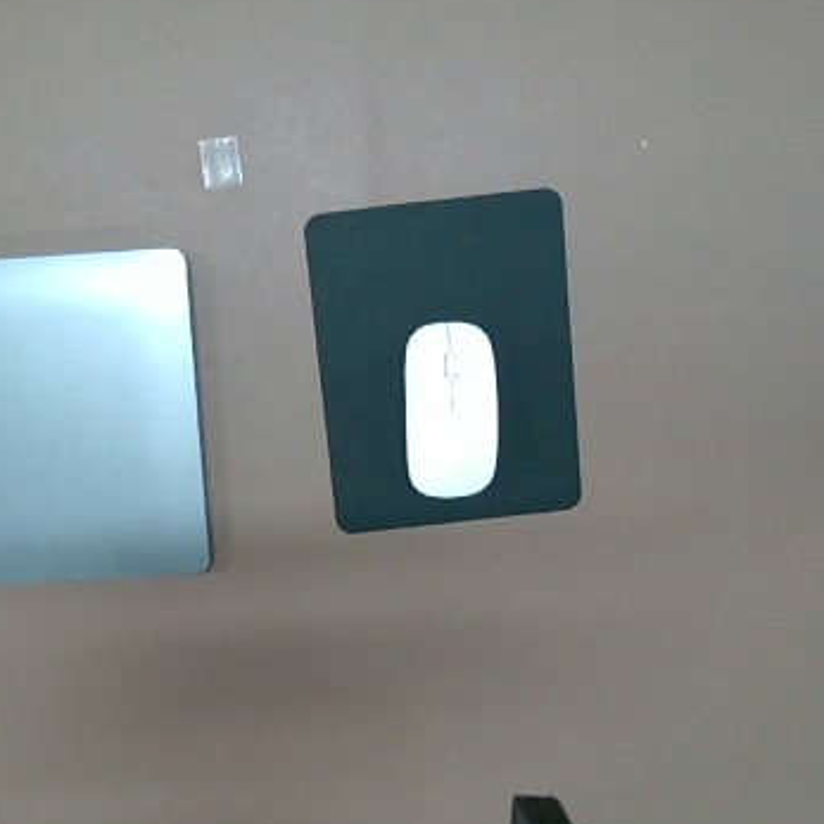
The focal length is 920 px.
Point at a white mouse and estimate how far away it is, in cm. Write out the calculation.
Location: (447, 362)
Endpoints: (448, 323), (454, 496)
Span in pixels = √((454 − 448)² + (496 − 323)²) = 173 px
Actual span ≈ 11.2 cm
Distance = focal length × actual span / span in pixels = 920 × 11.2 / 173 = 59.6 cm
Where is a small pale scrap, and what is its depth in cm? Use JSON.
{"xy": [222, 150], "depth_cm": 57.1}
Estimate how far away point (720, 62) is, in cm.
55.9
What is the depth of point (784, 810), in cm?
64.1
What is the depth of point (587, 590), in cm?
61.6
